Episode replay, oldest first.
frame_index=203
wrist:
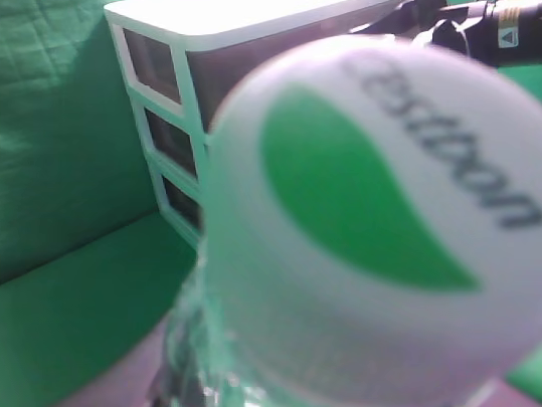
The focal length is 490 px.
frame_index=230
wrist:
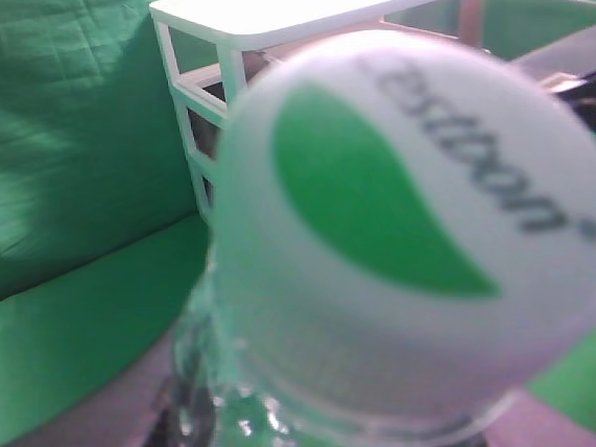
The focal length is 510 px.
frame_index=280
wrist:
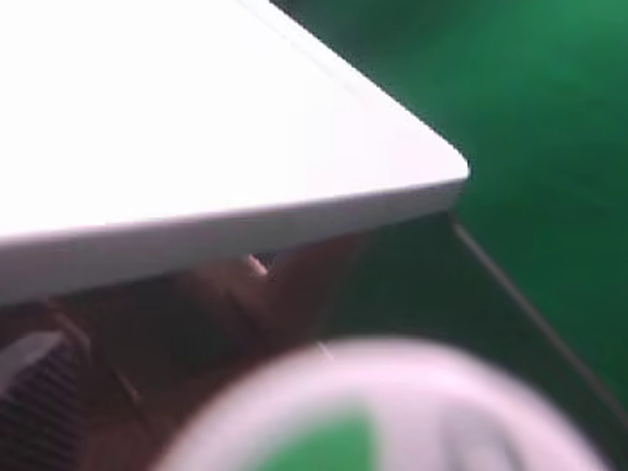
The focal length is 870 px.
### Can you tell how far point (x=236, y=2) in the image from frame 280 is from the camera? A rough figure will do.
about 361 millimetres

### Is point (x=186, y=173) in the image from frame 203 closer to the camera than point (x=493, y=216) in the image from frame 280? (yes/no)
no

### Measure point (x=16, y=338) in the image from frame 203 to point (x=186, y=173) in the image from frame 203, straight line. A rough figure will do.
about 259 millimetres

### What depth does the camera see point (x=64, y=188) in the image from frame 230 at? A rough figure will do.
about 638 millimetres

